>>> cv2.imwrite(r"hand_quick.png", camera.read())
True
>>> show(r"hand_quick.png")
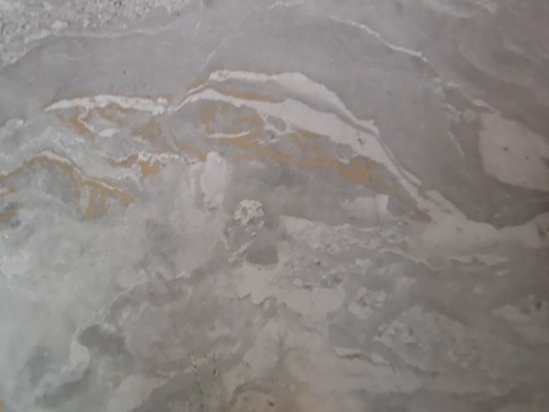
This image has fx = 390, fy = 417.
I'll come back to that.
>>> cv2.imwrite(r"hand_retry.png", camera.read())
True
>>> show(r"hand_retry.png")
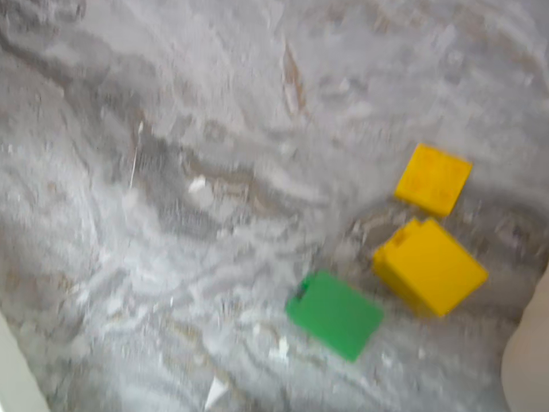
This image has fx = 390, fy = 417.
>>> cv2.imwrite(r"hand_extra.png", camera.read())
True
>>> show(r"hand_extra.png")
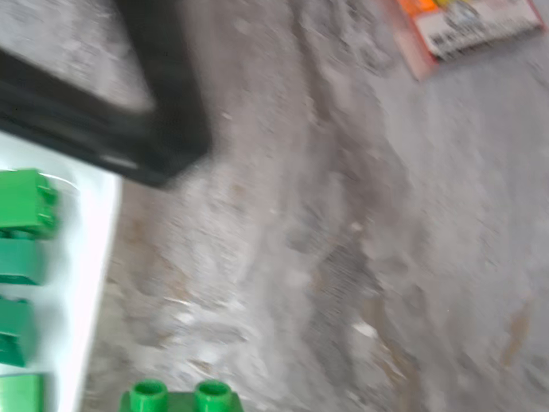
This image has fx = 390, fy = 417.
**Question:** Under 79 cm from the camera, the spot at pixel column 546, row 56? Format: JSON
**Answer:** {"estimate": true}

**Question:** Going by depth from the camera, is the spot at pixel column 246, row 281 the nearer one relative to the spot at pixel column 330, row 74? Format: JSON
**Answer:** {"estimate": true}

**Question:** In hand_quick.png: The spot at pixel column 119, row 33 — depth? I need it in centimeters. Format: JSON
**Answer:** {"estimate_cm": 13}

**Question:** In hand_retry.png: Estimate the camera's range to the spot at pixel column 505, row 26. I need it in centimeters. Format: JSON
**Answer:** {"estimate_cm": 30}

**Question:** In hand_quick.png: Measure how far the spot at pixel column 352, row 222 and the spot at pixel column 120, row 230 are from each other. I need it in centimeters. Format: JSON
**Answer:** {"estimate_cm": 7}

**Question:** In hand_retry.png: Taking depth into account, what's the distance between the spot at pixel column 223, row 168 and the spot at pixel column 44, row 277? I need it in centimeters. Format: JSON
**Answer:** {"estimate_cm": 15}

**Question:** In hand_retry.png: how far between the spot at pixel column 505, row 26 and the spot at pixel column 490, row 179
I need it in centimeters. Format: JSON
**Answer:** {"estimate_cm": 10}

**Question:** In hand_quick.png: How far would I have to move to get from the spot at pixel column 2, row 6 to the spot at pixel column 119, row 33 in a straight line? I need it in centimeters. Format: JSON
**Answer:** {"estimate_cm": 5}

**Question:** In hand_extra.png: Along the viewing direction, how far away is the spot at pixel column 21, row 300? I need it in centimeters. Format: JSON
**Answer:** {"estimate_cm": 18}

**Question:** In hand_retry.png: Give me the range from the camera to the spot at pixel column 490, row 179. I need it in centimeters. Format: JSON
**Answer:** {"estimate_cm": 28}

